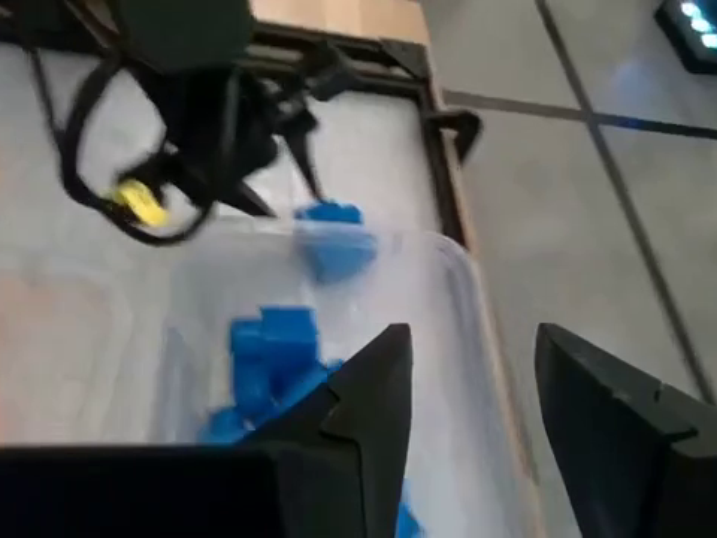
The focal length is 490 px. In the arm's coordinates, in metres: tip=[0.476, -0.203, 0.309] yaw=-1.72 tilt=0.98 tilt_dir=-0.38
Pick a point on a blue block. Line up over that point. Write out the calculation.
Blue block: at (338, 251)
Going straight down, the gripper lands at: (301, 512)
Error right in the picture ≈ 0.000 m
Error up in the picture ≈ 0.208 m
Picture right, in the arm's axes = (cos(yaw), sin(yaw)) = (cos(-1.72), sin(-1.72)) = (-0.149, -0.989)
Picture up, in the arm's axes = (-sin(yaw), cos(yaw)) = (0.989, -0.149)
Move = error right * picture right + error up * picture up = 0.000 * (-0.149, -0.989) + 0.208 * (0.989, -0.149) = (0.206, -0.031) m
Goal = tip + move = (0.476, -0.203) + (0.206, -0.031) = (0.682, -0.234) m
Length of the move = sqrt(0.206^2 + (-0.031)^2) = 0.208 m
Already lined up (within 0.02 m)? 0.208 >= 0.02, so no
